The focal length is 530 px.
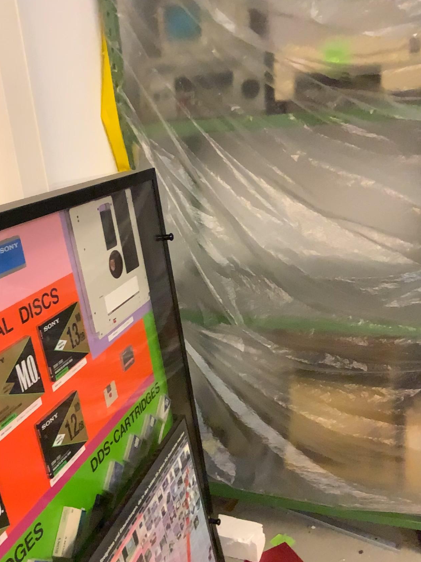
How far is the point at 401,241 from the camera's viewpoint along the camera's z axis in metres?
1.58

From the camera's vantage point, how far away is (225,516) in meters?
2.10

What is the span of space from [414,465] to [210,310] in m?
0.84

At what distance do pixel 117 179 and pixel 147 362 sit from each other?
60cm

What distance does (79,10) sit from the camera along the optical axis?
1566mm

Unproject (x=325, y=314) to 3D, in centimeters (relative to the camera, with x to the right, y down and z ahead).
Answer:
(38, 11, 178)

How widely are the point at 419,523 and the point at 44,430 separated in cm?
145

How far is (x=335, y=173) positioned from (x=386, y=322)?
1.69 ft

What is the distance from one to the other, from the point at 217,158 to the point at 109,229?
18.0 inches

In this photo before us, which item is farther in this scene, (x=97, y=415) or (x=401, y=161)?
(x=401, y=161)

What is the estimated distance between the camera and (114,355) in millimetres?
1477

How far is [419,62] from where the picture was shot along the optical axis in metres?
1.51

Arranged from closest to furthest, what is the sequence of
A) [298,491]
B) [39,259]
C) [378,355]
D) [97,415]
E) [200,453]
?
[39,259] < [97,415] < [378,355] < [200,453] < [298,491]

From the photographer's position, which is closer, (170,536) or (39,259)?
(39,259)

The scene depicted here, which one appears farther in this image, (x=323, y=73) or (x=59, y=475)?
(x=323, y=73)

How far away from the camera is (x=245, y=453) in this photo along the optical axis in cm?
206

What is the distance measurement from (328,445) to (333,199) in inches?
33.2

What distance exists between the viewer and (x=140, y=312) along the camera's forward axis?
1.62 meters

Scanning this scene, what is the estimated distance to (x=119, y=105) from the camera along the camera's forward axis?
1.73 m

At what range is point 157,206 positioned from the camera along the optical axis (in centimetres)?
163

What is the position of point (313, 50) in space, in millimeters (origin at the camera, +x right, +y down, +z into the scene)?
(299, -668, 1563)

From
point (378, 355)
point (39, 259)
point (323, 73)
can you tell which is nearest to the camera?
point (39, 259)

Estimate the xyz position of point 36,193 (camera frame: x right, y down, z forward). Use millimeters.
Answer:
(-383, -191, 1178)
